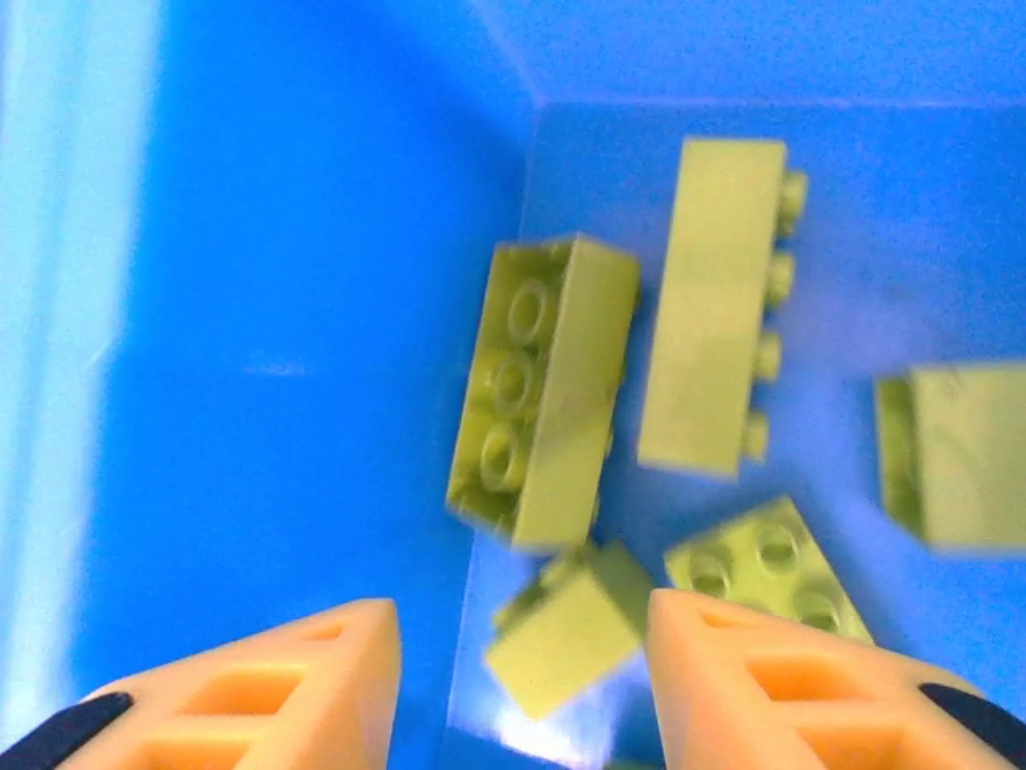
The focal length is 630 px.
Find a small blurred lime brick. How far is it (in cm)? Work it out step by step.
Pixel: (569, 631)
Edges: (499, 679), (643, 571)
Apparent size = sqrt((643 - 499)**2 + (679 - 571)**2) = 180 px
Actual size ~ 4.0 cm
Distance from the camera = focal length * actual size / apparent size = 630 * 4.0 / 180 = 14.0 cm
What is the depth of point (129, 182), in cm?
6.6
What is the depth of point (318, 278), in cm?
9.6
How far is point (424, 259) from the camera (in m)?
0.123
